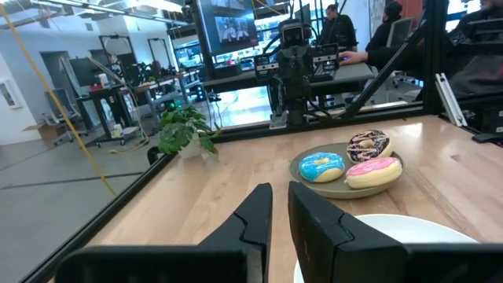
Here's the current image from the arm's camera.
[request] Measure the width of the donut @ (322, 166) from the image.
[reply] approx. 7.8 centimetres
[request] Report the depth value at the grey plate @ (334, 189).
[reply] approx. 41.7 centimetres
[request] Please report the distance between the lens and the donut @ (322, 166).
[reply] approx. 44.3 centimetres
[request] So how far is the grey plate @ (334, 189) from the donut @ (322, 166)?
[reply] approx. 4.6 centimetres
